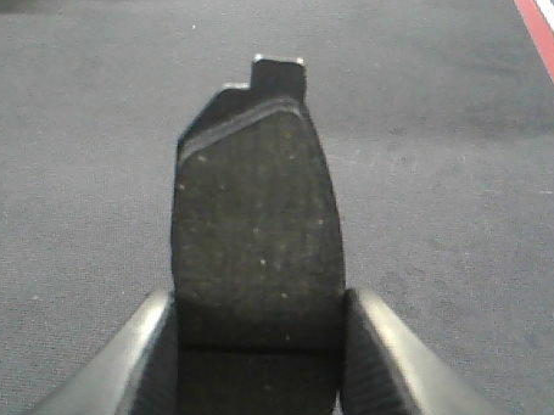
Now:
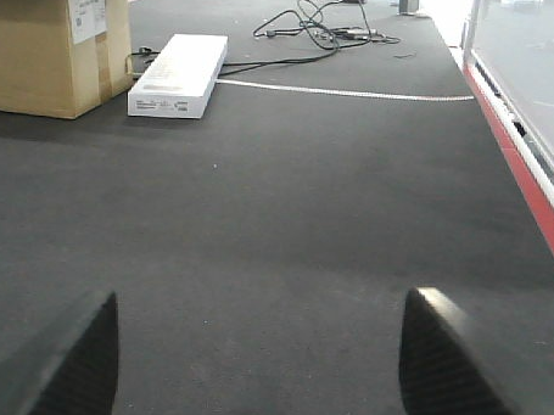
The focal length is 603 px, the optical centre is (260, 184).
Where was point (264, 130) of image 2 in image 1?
out of view
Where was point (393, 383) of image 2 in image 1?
[393, 248]
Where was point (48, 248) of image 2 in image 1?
[21, 134]
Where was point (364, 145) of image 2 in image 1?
out of view
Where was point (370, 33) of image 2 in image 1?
out of view
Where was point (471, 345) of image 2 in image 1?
on the gripper
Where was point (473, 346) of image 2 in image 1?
on the gripper
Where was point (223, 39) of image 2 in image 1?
out of view
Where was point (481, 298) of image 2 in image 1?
[483, 151]
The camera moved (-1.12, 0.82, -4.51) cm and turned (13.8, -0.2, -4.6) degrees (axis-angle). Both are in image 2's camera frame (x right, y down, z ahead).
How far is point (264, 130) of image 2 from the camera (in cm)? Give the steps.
Same point in image 1: out of view, so can't triangulate
Estimated depth ≈ 107.1 cm
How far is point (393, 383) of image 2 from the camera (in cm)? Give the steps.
Same point in image 1: (393, 248)
Lens distortion: small
Corrected for the turn = (393, 248) rotated by (-13.8, 0.2, 4.6) degrees = (391, 413)
Disparity in y = 413 - 383 = 30 px
Pixels from centre = 413 - 184 = 229 px
Depth = (focal length · move down - pixels from centre · move ahead) / disparity = (603 · 0.82 - 229 · (-4.51)) / 30 = (494.46 - (-1032.79)) / 30 = 1527.25 / 30 = 50.9 cm
